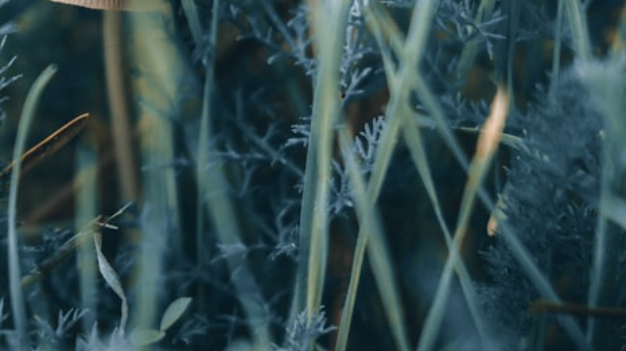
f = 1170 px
Roughly how far is the leaf at [112, 284] from the mushroom stem at [119, 104] in the actual scene? Answer in centimetres. Roughly is fine. 5 centimeters or so.
In this image, is the leaf at [112, 284] over 8 centimeters away from the camera? Write 1 for yes and 0 for no. 1
Tell me which of the mushroom stem at [119, 104] and the spot at pixel [514, 269] sits nearer to the lens. The spot at pixel [514, 269] is closer.
Out of the spot at pixel [404, 194] and the spot at pixel [563, 135], which is closer in? Closer: the spot at pixel [563, 135]
I want to know how far the spot at pixel [177, 82] is from the camera. Answer in centimetres. Roughly is fine. 18 centimeters.
